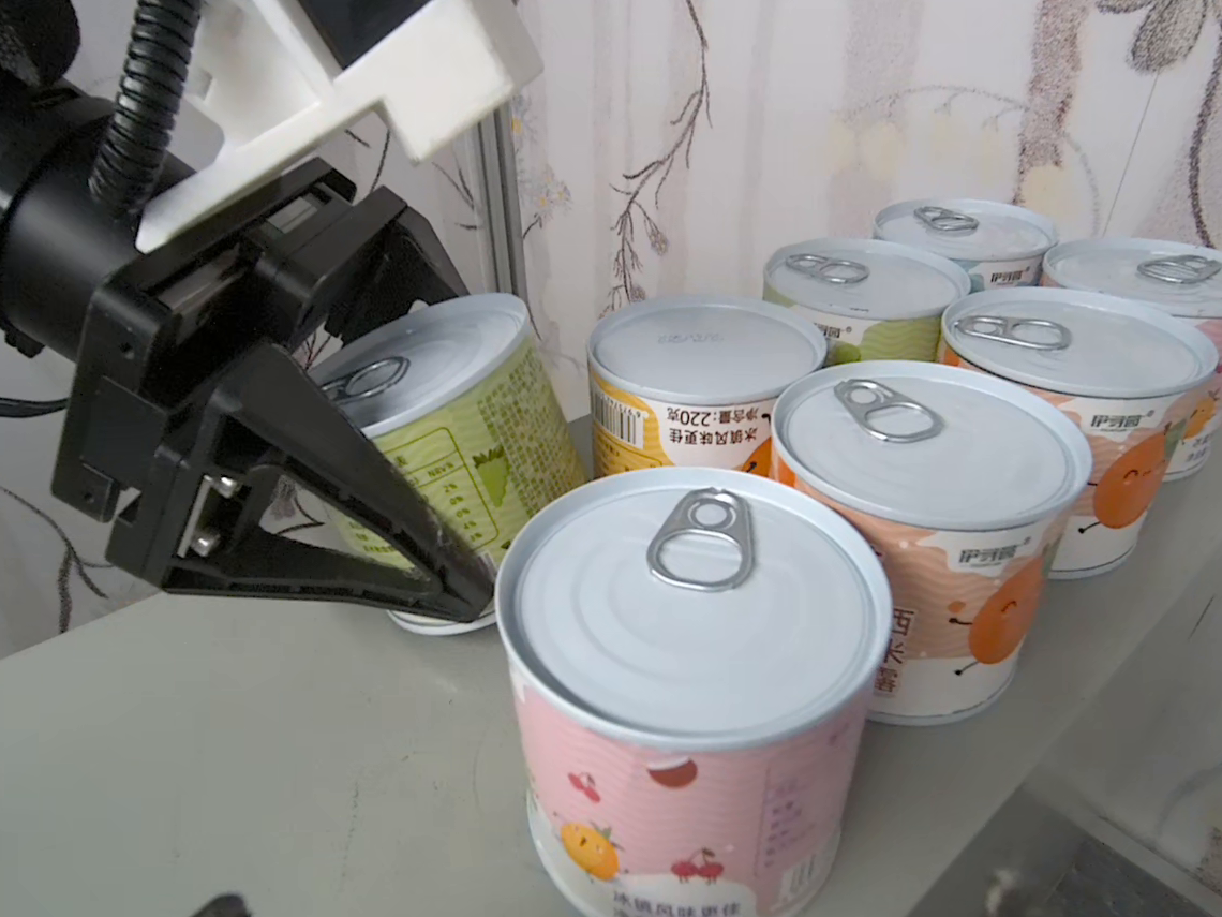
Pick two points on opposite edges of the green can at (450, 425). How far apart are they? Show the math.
True size ≈ 4.7 cm
Endpoints: (402, 471), (534, 345)
Apparent size = √((534 − 402)² + (471 − 345)²) = 182 px
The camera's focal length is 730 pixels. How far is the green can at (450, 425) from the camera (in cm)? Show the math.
Depth = focal length × true size / apparent size = 730 × 4.7 / 182 = 18.9 cm
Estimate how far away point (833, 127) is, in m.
0.541
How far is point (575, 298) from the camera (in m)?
0.830
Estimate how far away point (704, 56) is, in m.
0.595
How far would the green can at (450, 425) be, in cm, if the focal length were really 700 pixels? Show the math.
Depth = focal length × true size / apparent size = 700 × 4.7 / 182 = 18.1 cm
